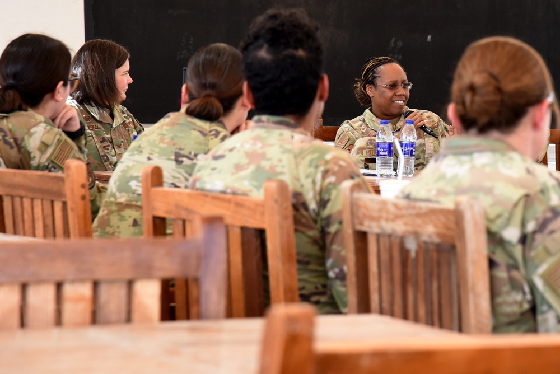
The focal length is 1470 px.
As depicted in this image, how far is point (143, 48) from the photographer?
11992 mm

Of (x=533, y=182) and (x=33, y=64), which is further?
(x=33, y=64)

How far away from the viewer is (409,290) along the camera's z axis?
230 cm

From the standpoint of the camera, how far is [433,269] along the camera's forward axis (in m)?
2.22

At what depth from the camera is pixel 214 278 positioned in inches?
72.6

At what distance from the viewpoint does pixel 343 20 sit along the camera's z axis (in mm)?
12586

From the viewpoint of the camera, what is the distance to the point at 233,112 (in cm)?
440

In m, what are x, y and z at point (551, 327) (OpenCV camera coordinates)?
(0.43, 0.22, 2.31)

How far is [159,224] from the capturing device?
9.86ft

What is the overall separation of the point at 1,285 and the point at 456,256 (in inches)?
26.9

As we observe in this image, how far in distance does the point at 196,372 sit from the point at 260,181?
5.01 ft

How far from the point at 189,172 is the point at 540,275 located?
1.97 m

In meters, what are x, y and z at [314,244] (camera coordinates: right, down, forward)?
(0.07, 0.12, 3.00)

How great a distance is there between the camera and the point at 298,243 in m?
2.99

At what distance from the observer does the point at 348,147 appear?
806 cm

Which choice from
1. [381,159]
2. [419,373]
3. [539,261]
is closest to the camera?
[419,373]

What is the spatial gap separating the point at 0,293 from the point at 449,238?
2.16ft

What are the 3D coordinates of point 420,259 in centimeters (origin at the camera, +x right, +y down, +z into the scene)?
(22, 11, 225)

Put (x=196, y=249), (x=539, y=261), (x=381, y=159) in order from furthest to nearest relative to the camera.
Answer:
(x=381, y=159)
(x=539, y=261)
(x=196, y=249)

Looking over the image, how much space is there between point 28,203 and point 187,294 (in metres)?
0.97

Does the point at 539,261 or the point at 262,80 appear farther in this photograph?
the point at 262,80

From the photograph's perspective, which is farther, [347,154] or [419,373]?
[347,154]

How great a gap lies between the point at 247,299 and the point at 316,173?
0.36 metres
